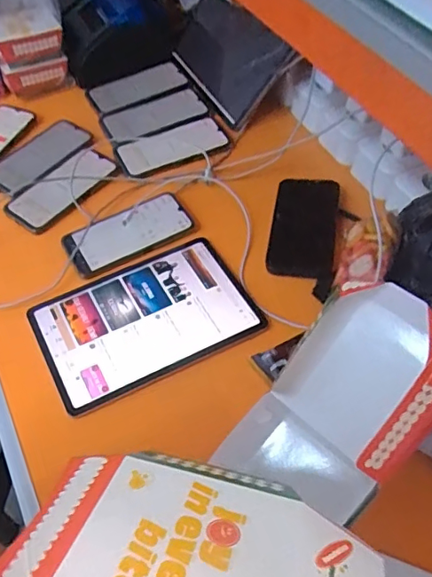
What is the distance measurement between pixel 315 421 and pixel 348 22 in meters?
0.323

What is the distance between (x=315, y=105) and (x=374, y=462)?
1.951ft

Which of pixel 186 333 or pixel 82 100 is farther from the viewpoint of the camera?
pixel 82 100

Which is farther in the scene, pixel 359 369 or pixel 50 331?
pixel 50 331

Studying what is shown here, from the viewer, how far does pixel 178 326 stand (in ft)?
2.044

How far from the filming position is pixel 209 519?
0.879 ft

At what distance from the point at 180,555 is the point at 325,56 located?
0.431 meters

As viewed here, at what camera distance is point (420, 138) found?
16.23 inches

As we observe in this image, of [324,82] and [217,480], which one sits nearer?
[217,480]

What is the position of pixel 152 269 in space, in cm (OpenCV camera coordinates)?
(-8.4, -2.3, 67.3)

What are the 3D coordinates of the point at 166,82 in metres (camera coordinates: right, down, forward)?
(-0.087, -0.344, 0.909)

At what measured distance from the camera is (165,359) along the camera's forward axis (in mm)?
589

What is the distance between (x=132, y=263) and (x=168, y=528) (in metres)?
0.461

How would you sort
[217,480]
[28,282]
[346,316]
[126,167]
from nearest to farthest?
[217,480] → [346,316] → [28,282] → [126,167]

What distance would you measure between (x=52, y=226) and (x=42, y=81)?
327 millimetres

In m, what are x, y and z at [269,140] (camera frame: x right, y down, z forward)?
(0.079, -0.224, 0.842)

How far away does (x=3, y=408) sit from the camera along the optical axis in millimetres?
588

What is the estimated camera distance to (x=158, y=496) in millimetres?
277

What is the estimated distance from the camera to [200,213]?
732mm

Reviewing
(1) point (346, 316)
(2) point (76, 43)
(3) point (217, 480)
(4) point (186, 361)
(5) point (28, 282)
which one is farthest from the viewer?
(2) point (76, 43)

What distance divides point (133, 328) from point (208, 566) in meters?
0.399

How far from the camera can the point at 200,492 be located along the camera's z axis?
0.285 m

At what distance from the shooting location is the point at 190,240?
708 mm
